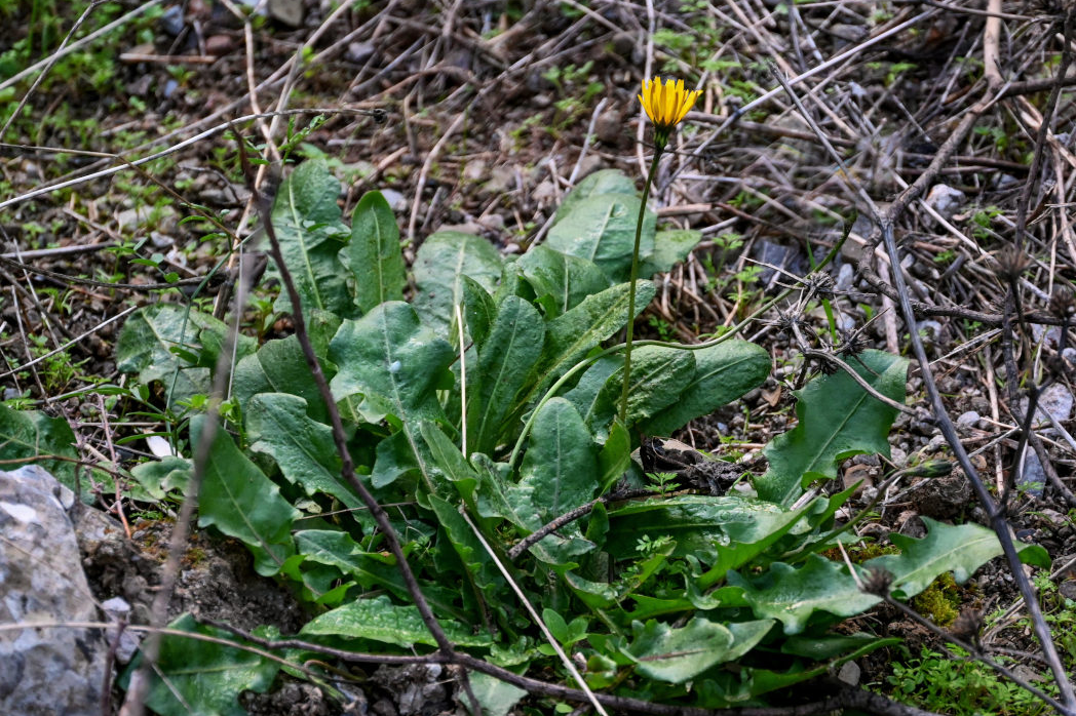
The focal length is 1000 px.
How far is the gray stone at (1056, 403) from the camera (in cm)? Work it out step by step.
Edges: (1058, 382), (1058, 422)
Physical span ≈ 11.7 cm
Span in pixels = 422 - 382 = 40 px
Distance from the camera = focal length · physical span / span in pixels = 1000 · 11.7 / 40 = 292.5 cm
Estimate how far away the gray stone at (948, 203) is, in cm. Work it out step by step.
Edges: (931, 187), (958, 210)
Physical span ≈ 12.0 cm
Span in pixels = √((958 - 931)² + (210 - 187)²) = 35 px
Distance from the camera = focal length · physical span / span in pixels = 1000 · 12.0 / 35 = 342.9 cm
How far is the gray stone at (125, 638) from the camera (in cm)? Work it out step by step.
Edges: (110, 598), (129, 661)
Physical span ≈ 12.9 cm
Span in pixels = √((129 - 110)² + (661 - 598)²) = 66 px
Distance from the camera = focal length · physical span / span in pixels = 1000 · 12.9 / 66 = 195.5 cm
